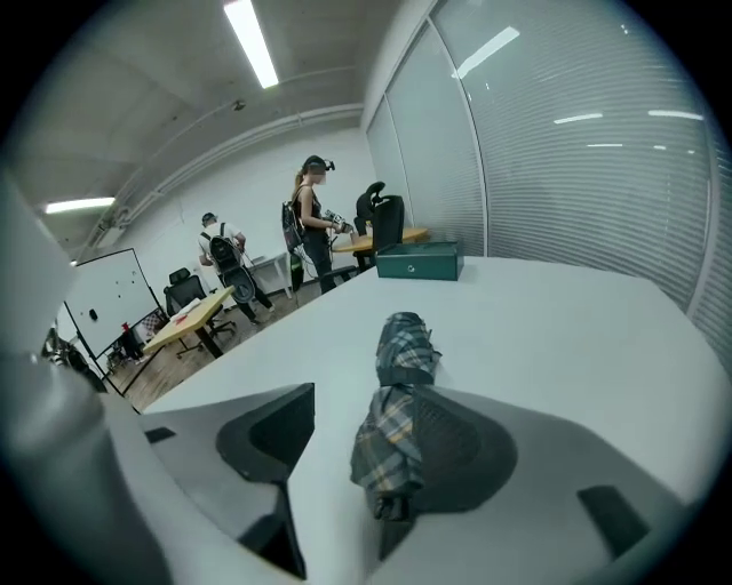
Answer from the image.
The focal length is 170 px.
Q: What's the depth to the spot at pixel 446,233 in feet? Round it.
A: 4
Q: What's the depth to the spot at pixel 349,194 in feet? Round it.
A: 8
Q: What's the depth to the spot at pixel 271,145 in feet? Round it.
A: 7
Q: What's the depth to the spot at pixel 452,239 in feet? Round it.
A: 4
Q: What's the depth to the spot at pixel 467,311 in feet? Round it.
A: 1
